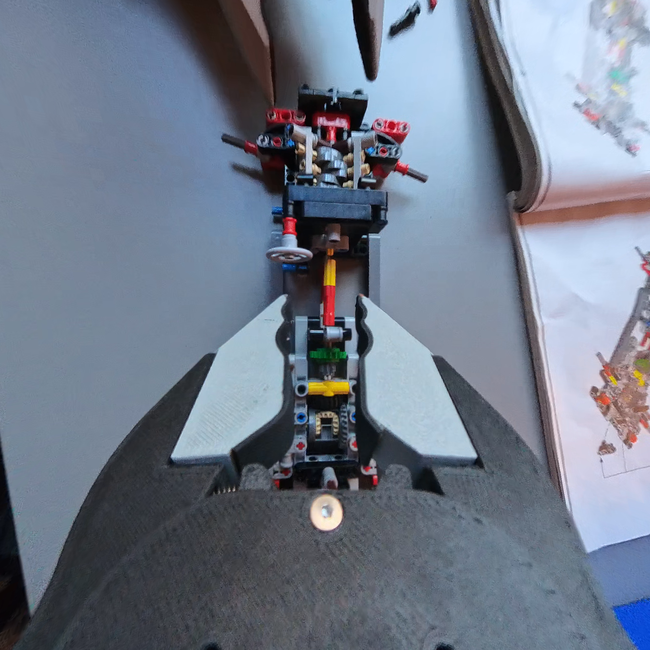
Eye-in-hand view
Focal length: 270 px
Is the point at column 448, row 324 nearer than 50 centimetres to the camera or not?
yes
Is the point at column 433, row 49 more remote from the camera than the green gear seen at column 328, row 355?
yes
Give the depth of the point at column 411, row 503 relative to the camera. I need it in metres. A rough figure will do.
0.05 metres
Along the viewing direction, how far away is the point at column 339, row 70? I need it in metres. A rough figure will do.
0.19 metres
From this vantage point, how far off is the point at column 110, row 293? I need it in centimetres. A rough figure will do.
17 centimetres
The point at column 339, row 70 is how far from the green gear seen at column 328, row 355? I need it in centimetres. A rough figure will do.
20 centimetres
